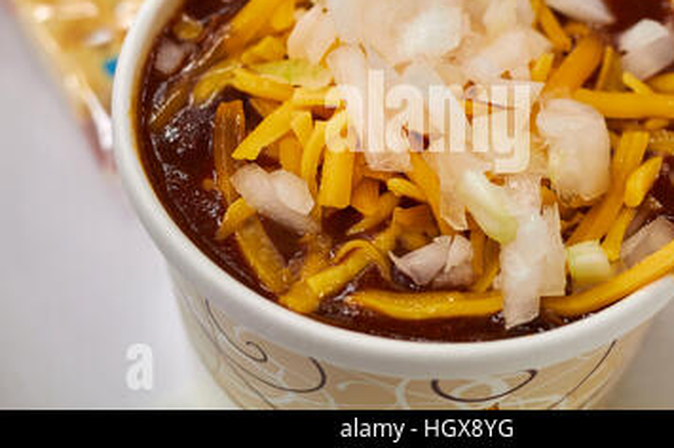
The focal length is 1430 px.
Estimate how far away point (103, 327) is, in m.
0.280
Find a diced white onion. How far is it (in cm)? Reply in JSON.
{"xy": [648, 240], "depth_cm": 22.7}
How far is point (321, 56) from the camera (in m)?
0.232
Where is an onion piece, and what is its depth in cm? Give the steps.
Pixel: (576, 149)
Edge pixels: (561, 99), (591, 198)
Size in pixels = √((591 - 561)² + (198 - 99)²) = 103 px
Real size ≈ 1.6 cm
Distance = focal length × real size / size in pixels = 1430 × 1.6 / 103 = 22.2 cm
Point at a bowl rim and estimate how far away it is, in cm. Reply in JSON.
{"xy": [340, 338], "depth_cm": 21.2}
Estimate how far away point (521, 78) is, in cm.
23.3
